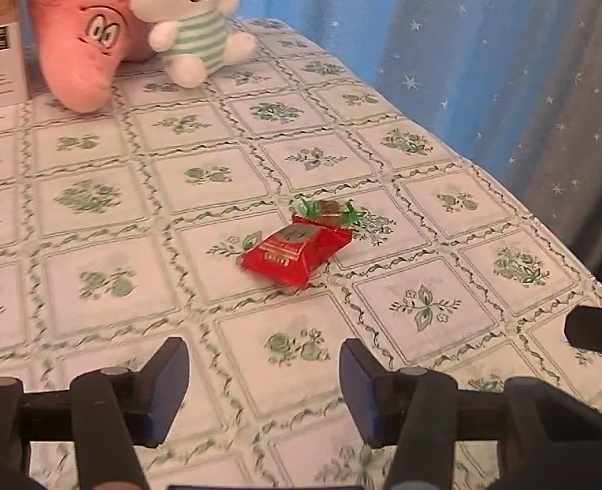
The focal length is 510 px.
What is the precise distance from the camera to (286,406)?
0.279m

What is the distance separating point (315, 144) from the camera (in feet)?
1.549

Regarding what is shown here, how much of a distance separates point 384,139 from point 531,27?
0.654 meters

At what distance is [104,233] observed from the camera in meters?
0.352

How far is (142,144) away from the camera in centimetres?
43.5

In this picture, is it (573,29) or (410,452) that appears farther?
(573,29)

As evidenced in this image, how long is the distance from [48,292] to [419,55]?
0.776 metres

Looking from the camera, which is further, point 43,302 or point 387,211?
point 387,211

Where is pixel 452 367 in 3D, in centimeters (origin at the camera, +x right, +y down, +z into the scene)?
(9.8, 7.9, 31.3)

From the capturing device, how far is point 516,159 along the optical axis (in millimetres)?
1136

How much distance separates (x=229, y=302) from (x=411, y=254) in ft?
0.480

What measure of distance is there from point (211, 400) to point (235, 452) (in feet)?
0.113

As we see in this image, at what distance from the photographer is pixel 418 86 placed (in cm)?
90.6

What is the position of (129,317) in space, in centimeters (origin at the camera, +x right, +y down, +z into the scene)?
(-10.7, 4.6, 30.6)

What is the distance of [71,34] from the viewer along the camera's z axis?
449 mm

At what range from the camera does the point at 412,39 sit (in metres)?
0.849

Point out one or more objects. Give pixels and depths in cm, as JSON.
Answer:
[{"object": "pink plush", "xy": [78, 24], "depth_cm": 45.3}, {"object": "small green-wrapped candy", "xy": [329, 209], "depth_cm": 39.3}, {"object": "red snack packet", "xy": [295, 252], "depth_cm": 32.9}]

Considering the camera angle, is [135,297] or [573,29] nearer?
[135,297]
